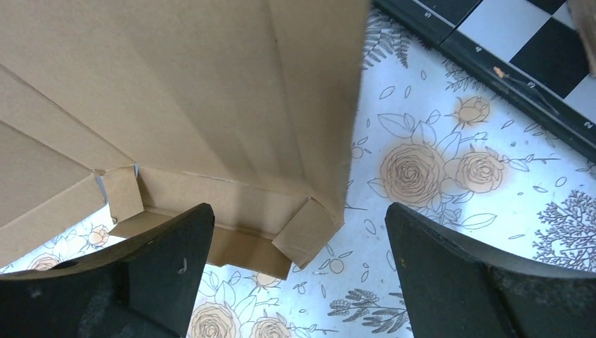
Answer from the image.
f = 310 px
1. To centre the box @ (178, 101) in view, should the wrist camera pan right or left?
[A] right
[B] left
[B] left
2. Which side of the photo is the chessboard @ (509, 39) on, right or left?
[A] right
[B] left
[A] right
